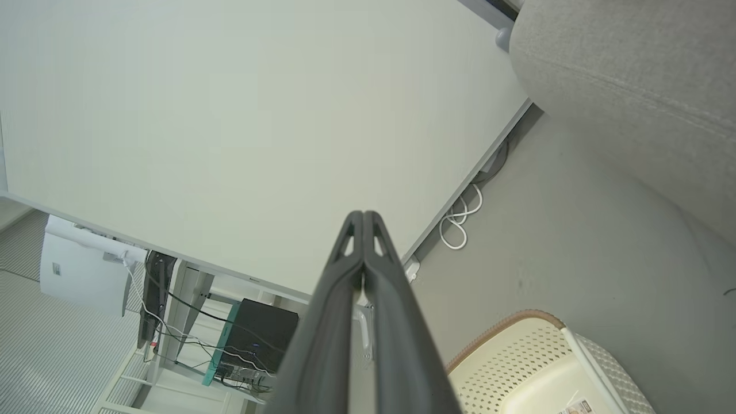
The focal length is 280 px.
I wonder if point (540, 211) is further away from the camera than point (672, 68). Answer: yes
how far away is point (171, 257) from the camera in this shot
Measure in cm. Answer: 95 centimeters
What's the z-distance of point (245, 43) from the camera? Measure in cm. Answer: 59 centimeters
